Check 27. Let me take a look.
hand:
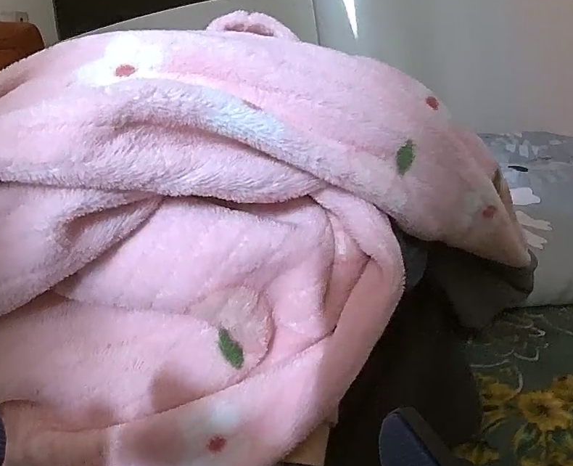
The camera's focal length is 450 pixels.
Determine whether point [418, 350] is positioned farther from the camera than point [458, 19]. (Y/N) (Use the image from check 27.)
N.
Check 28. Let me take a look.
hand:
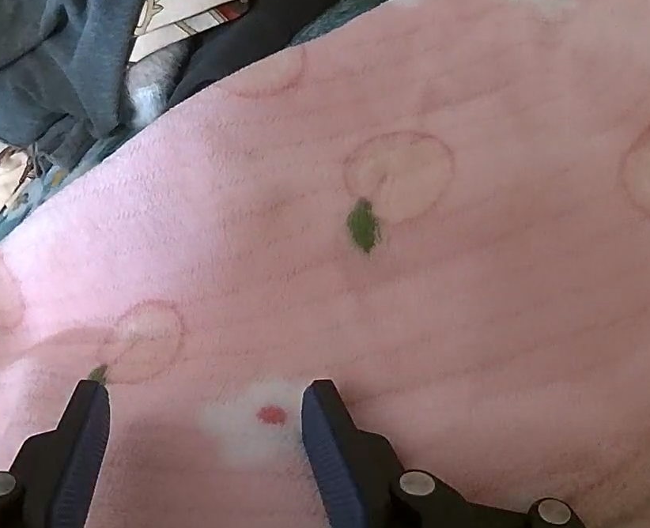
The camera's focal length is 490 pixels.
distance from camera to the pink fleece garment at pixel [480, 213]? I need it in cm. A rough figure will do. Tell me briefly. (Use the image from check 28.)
About 13 centimeters from the camera.
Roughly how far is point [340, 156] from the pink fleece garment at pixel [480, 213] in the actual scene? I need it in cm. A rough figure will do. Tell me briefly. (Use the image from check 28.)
Roughly 5 centimeters.
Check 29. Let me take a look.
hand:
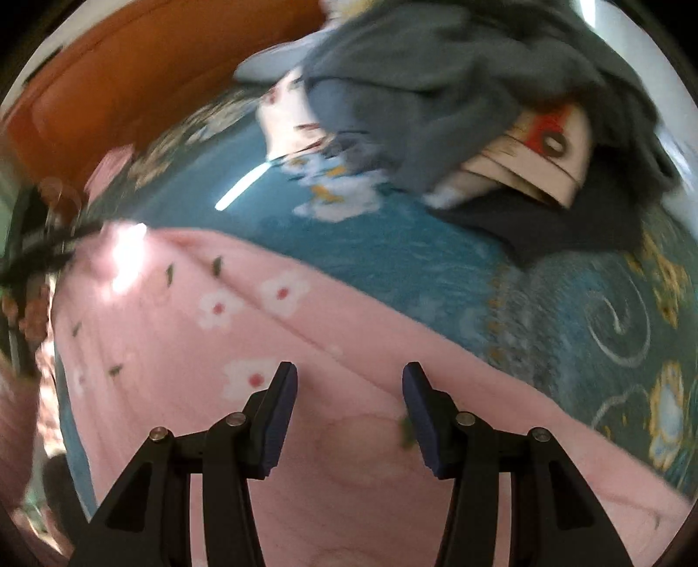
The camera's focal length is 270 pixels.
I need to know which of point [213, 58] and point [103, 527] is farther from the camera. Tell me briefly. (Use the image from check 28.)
The more distant is point [213, 58].
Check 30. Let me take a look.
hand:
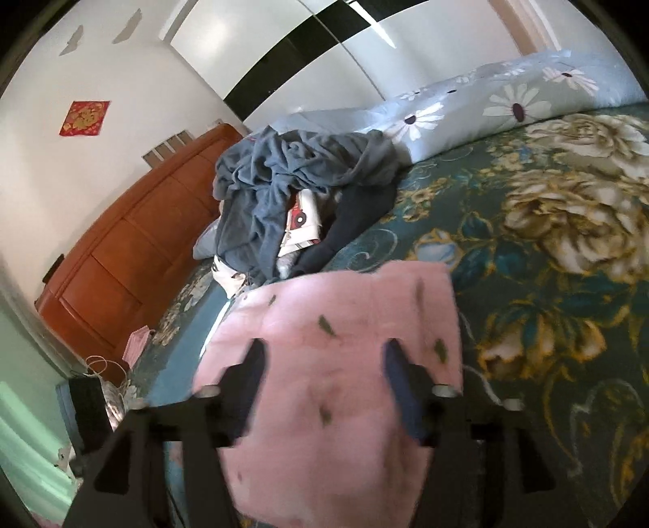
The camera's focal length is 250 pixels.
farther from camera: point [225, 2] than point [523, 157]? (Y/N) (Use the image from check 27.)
Y.
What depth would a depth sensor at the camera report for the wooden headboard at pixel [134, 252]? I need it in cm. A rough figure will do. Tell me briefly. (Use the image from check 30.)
Its depth is about 96 centimeters.
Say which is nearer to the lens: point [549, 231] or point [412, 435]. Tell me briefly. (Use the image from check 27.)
The nearer one is point [412, 435].
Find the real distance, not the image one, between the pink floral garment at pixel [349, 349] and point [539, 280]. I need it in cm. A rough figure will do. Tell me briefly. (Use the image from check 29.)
Best guess: 14 centimeters.
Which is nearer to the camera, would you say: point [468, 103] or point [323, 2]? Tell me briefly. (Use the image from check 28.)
I'd say point [468, 103].
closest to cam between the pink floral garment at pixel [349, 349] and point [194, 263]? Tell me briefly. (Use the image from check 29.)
The pink floral garment at pixel [349, 349] is closest.
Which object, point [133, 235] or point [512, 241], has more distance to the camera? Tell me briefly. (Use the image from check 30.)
It would be point [133, 235].
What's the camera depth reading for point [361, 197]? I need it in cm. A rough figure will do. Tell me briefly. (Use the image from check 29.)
Its depth is about 22 centimeters.
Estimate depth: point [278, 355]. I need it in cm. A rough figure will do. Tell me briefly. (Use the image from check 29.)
Roughly 14 centimeters.
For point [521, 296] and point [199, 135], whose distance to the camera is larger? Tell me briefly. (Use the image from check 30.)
It would be point [199, 135].
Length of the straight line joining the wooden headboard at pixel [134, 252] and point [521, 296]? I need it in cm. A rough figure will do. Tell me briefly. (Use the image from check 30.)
approx 136 centimeters
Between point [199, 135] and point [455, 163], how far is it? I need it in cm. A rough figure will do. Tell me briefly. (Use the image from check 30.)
About 180 centimeters.
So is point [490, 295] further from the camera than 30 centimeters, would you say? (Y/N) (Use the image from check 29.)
N.
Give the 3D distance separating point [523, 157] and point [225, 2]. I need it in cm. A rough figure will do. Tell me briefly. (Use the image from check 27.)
They're about 125 centimeters apart.
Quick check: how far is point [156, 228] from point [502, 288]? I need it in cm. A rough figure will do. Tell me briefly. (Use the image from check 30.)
That's roughly 138 centimeters.
